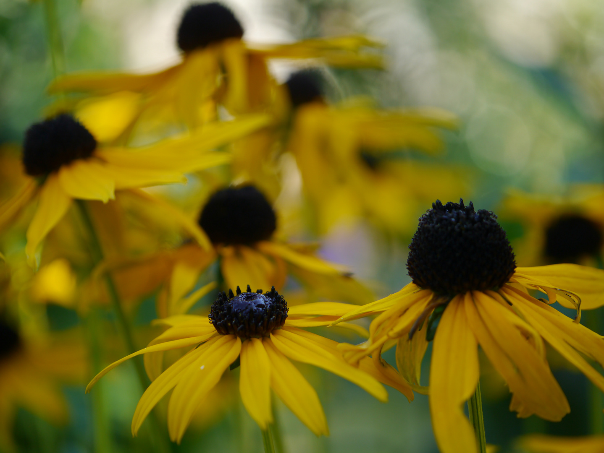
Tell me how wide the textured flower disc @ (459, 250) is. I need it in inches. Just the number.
0.7
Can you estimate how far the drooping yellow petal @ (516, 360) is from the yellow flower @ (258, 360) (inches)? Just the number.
1.7
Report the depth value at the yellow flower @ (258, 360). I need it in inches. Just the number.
5.7
